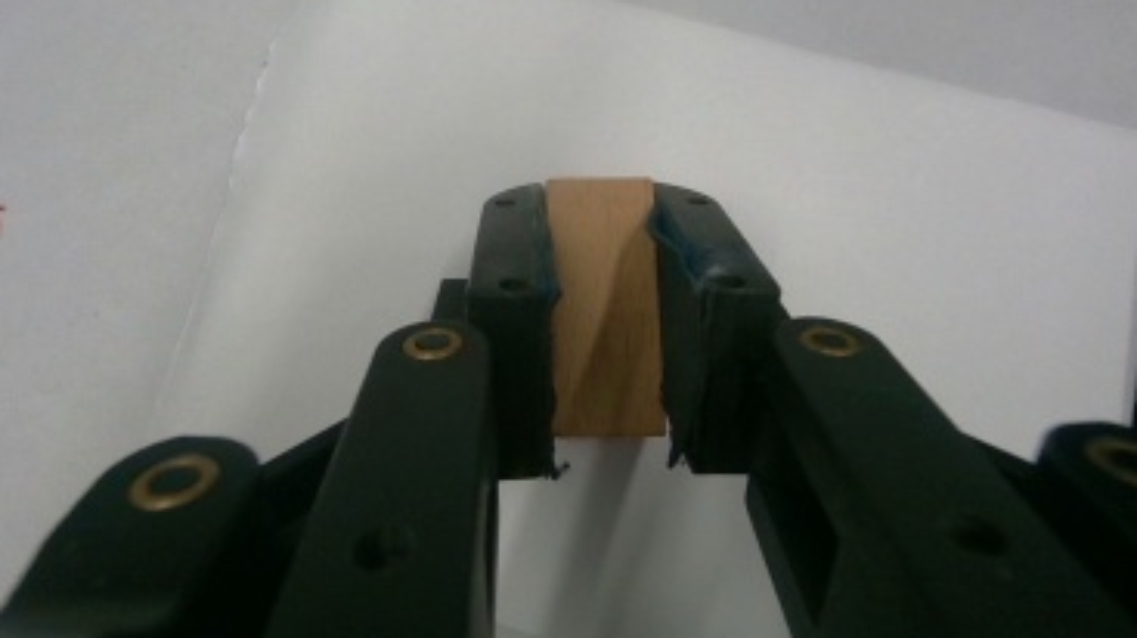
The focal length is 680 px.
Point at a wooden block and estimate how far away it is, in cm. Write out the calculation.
Pixel: (602, 317)
Opposite edges: (602, 179), (609, 433)
Size in the image = sqrt((609 - 602)^2 + (433 - 179)^2) = 254 px
Physical size ≈ 3.8 cm
Depth = focal length * physical size / size in the image = 680 * 3.8 / 254 = 10.2 cm
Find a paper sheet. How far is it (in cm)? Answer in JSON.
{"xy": [937, 209], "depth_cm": 11.8}
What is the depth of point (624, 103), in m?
0.122
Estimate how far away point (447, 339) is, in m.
0.079
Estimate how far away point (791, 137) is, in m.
0.121
